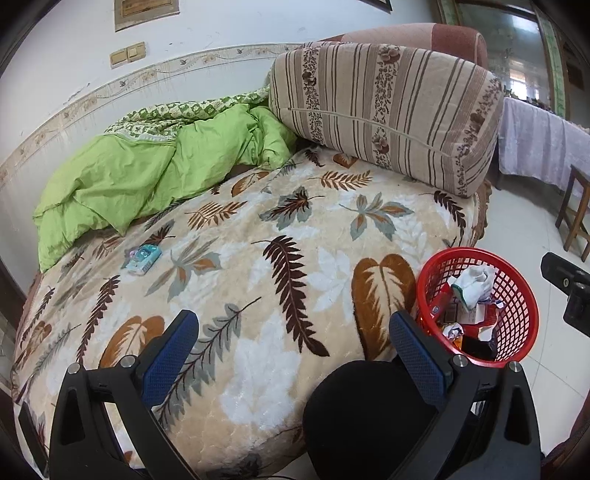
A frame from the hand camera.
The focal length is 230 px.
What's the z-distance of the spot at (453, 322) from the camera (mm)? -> Around 280 mm.
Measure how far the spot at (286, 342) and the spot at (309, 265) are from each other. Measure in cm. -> Just about 12.4 cm.
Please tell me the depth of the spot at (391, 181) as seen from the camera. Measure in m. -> I'd estimate 0.529 m.
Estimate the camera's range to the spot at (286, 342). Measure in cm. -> 24.4 cm.
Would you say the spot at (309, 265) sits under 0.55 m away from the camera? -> Yes.
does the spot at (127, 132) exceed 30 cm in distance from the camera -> Yes.
